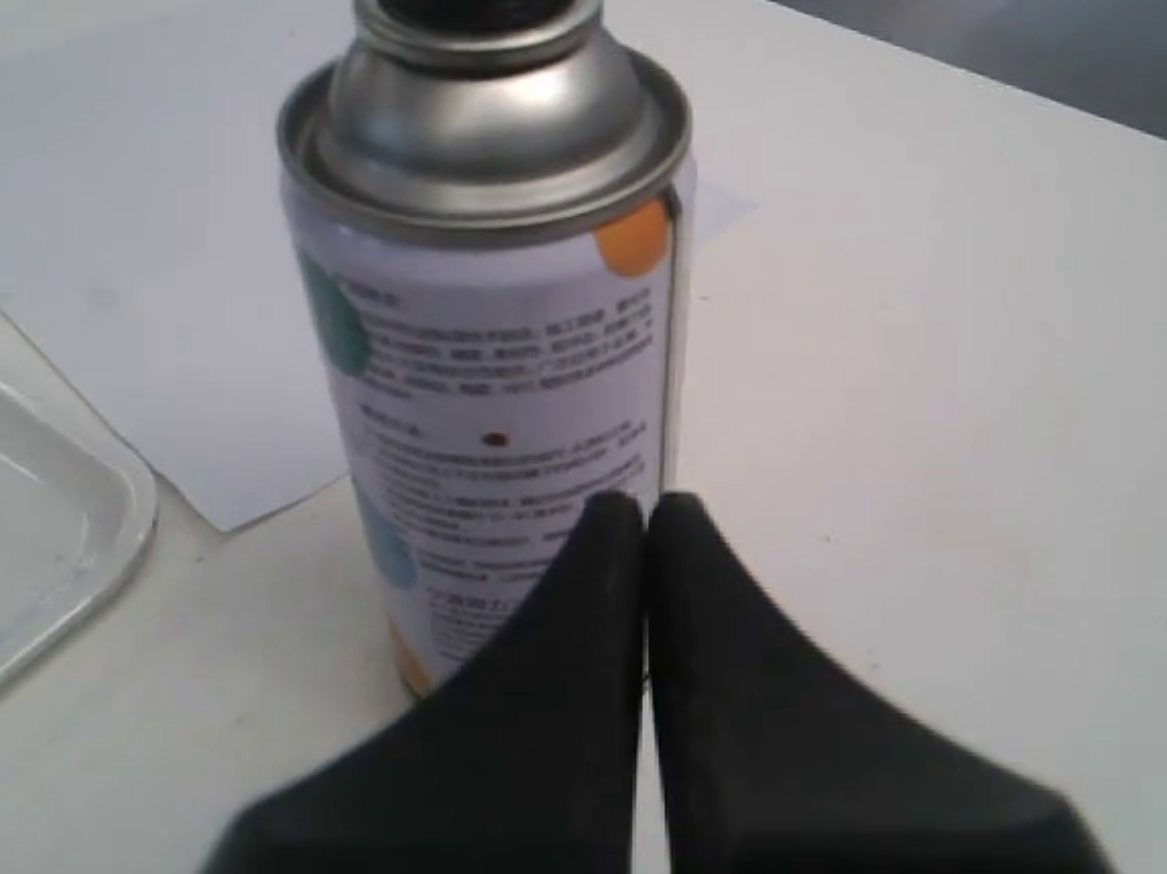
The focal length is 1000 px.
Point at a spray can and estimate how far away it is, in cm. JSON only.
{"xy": [490, 181], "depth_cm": 12.4}
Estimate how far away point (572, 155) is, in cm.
12.7
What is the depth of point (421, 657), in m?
0.193
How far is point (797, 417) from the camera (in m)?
0.285
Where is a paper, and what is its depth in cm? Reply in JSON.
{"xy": [137, 255], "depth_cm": 33.4}
